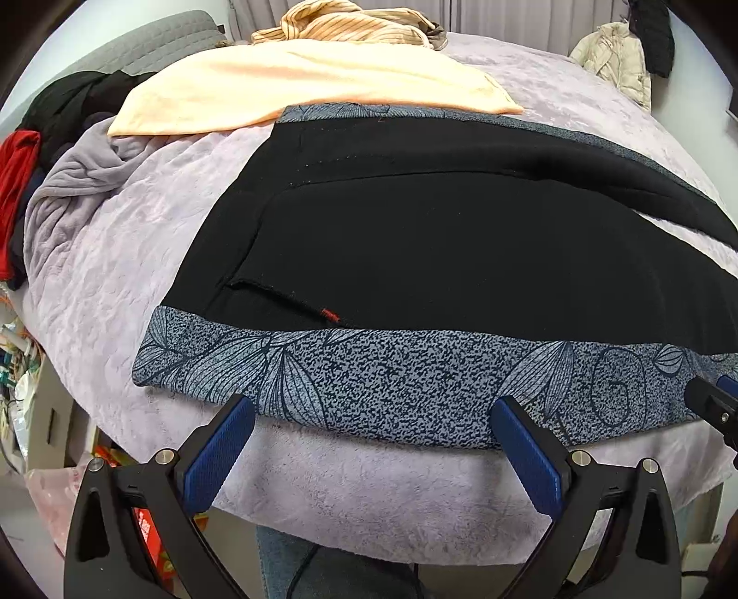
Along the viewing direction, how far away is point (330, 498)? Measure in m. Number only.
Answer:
0.123
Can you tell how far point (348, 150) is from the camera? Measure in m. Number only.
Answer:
0.235
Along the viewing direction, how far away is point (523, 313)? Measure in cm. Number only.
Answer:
13.6
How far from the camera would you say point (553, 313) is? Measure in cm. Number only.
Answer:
13.4
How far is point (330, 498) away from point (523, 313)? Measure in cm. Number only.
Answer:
13.9
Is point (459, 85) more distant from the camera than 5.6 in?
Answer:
yes
